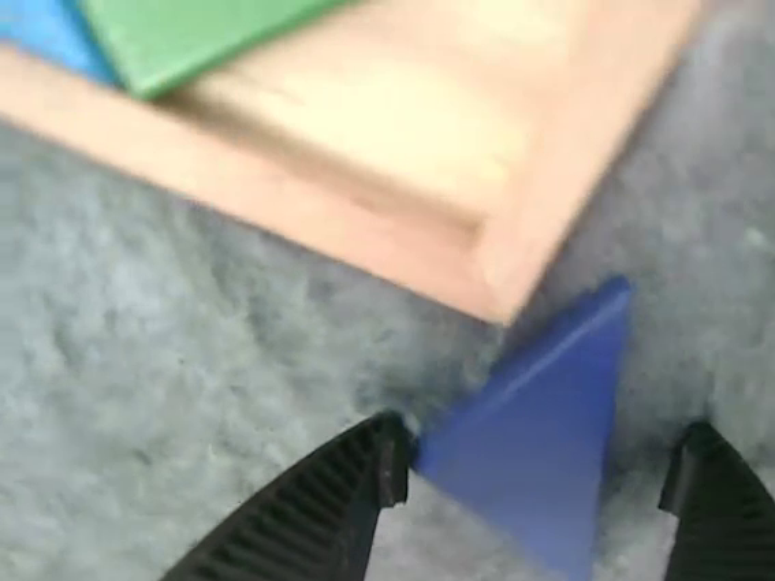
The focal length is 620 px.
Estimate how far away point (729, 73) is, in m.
0.084
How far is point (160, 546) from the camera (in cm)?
13.9
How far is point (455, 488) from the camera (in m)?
0.120
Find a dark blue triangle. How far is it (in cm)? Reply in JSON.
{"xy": [517, 454], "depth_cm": 11.4}
